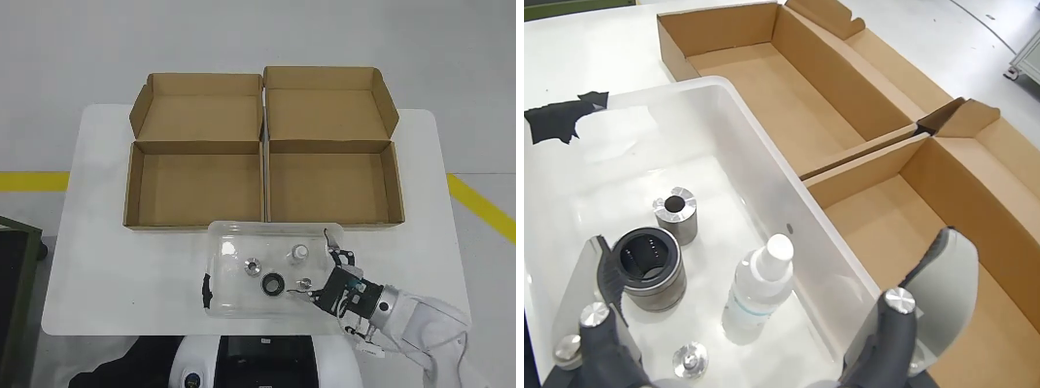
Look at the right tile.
**need distance the metal cylinder located at (x=676, y=216) to the small knob located at (x=690, y=360)
I need it in inches.**
4.8 in

**Tell me if the small knob located at (x=690, y=360) would slide into a 1.7 in opening without touching the sides.**
yes

